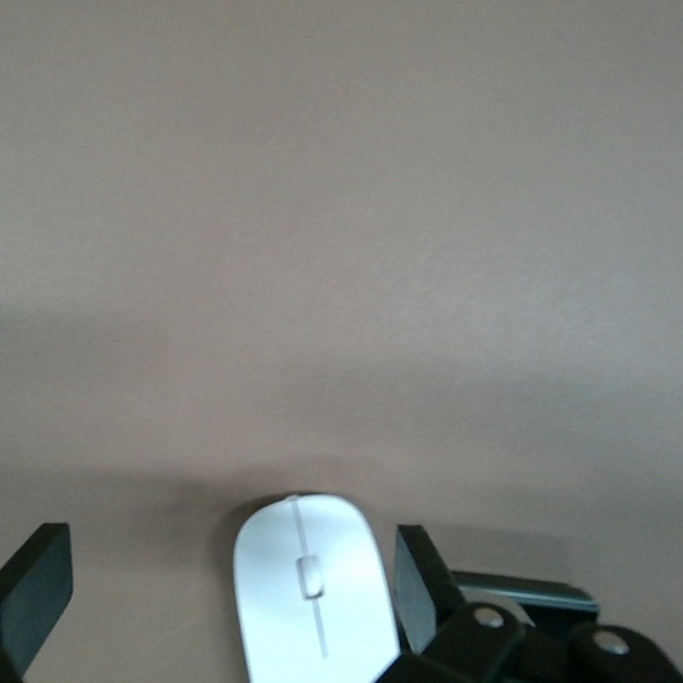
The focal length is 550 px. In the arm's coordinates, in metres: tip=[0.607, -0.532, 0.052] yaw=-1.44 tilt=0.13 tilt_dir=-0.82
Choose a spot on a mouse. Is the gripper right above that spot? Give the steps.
Mouse: pixel (312, 594)
Going straight down, the gripper lands at: (227, 500)
Gap right in the image ~ 0.030 m
Gap up in the image ~ -0.030 m
Image right, in the arm's axes = (cos(yaw), sin(yaw)) = (cos(-1.44), sin(-1.44)) = (0.130, -0.991)
Image up, in the arm's axes = (-sin(yaw), cos(yaw)) = (0.991, 0.130)
Move = gap right * image right + gap up * image up = 0.030 * (0.130, -0.991) + (-0.030) * (0.991, 0.130) = (-0.026, -0.034) m
Target = tip + move = (0.607, -0.532) + (-0.026, -0.034) = (0.581, -0.566) m
Length of the move = sqrt((-0.026)**2 + (-0.034)**2) = 0.043 m
Lined up (within 0.02 m)? 0.043 >= 0.02, so no
